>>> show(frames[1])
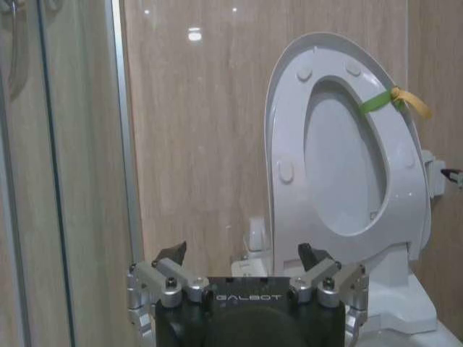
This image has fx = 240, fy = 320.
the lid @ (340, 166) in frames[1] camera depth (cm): 64
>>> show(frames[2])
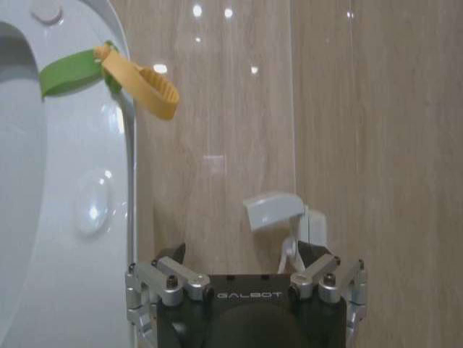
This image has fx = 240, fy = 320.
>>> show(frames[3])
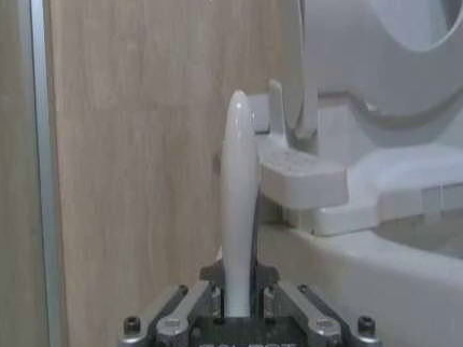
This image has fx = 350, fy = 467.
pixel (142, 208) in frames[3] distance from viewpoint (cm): 77
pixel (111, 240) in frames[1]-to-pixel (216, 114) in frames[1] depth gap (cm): 15
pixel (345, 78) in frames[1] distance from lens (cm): 63
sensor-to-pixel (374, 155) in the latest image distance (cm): 54
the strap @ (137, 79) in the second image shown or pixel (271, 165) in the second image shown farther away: pixel (271, 165) in the second image shown
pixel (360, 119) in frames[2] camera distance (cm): 41
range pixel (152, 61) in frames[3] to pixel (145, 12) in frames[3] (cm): 9
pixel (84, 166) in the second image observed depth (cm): 23
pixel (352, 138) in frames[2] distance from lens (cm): 42
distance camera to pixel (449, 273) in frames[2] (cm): 27
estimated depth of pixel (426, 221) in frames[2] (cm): 30
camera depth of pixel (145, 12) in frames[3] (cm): 79
